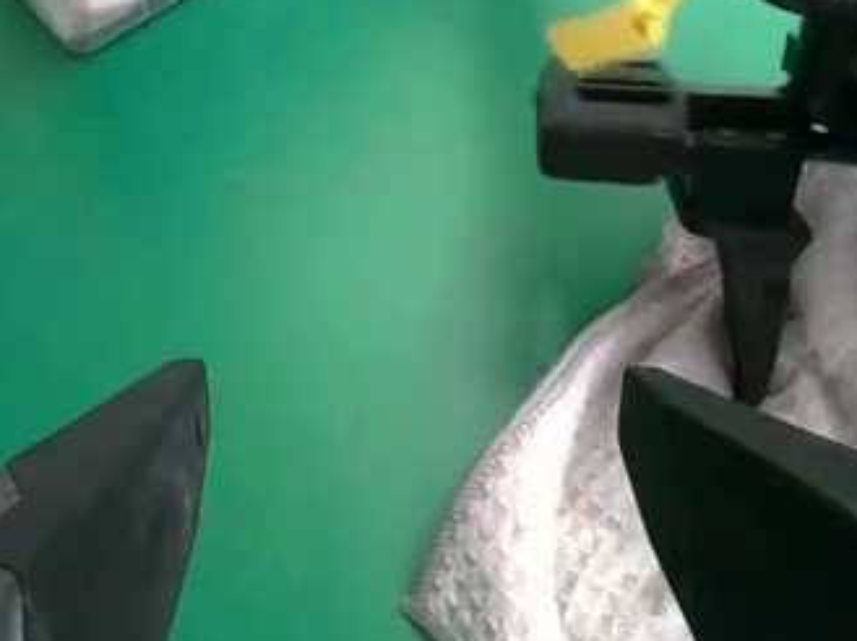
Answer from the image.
Question: In the eye-in-hand camera, how far vertically is the towel @ (x=616, y=538) from the gripper's approach line, in millimeters?
Answer: On the wrist cam picture, the towel @ (x=616, y=538) is away from where the fingers aim, vertically, by 106 mm down.

Question: Where's the towel @ (x=616, y=538) relative to the claw, left or right?
Answer: The towel @ (x=616, y=538) lies to the gripper's right.

Question: Forward distance along the gripper's axis, fingertips to the towel @ (x=616, y=538), in millimeters?
Answer: Along the gripper's pointing direction, the towel @ (x=616, y=538) lies ahead of the fingertips by 102 mm.

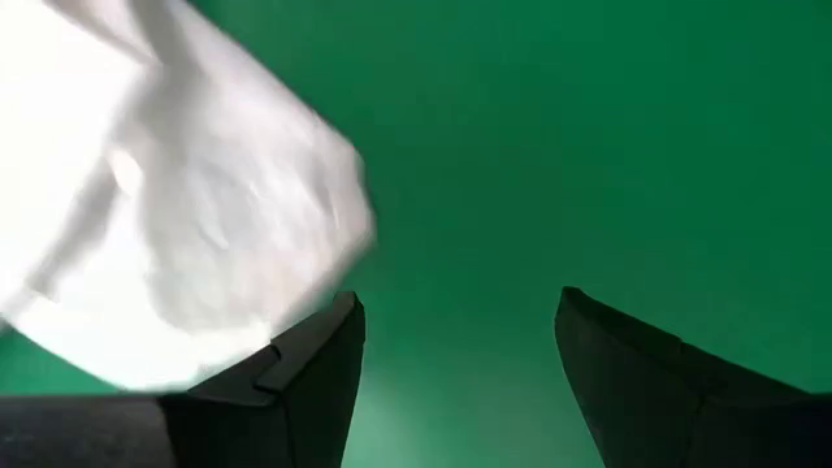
Question: In the eye-in-hand camera, how far vertically is the white towel @ (x=169, y=222) from the gripper's approach line, in millimeters?
Answer: On the wrist cam picture, the white towel @ (x=169, y=222) is away from where the fingers aim, vertically, by 4 mm up.

Question: Where's the white towel @ (x=169, y=222) relative to the claw, left or right?
Answer: The white towel @ (x=169, y=222) lies to the gripper's left.

Question: Forward distance along the gripper's axis, fingertips to the white towel @ (x=169, y=222), in millimeters?
Answer: Along the gripper's pointing direction, the white towel @ (x=169, y=222) lies ahead of the fingertips by 63 mm.

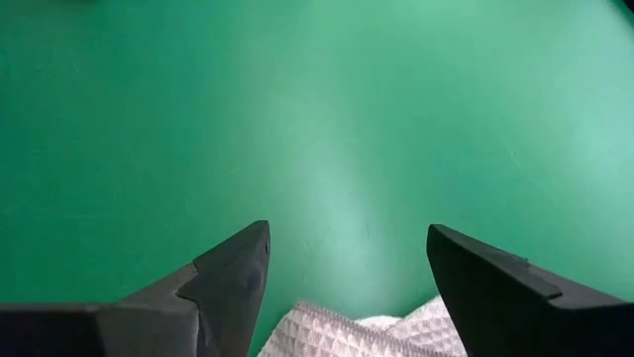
Question: In the eye-in-hand camera, how far vertically is the light grey waffle-weave towel @ (x=367, y=332) from the gripper's approach line, in millimeters?
Answer: On the wrist cam picture, the light grey waffle-weave towel @ (x=367, y=332) is away from where the fingers aim, vertically, by 111 mm down.

Question: Where's the light grey waffle-weave towel @ (x=367, y=332) relative to the claw, left or right?
Answer: The light grey waffle-weave towel @ (x=367, y=332) lies to the gripper's right.

Question: Forward distance along the gripper's axis, fingertips to the light grey waffle-weave towel @ (x=367, y=332), in millimeters?
Answer: Along the gripper's pointing direction, the light grey waffle-weave towel @ (x=367, y=332) lies ahead of the fingertips by 66 mm.

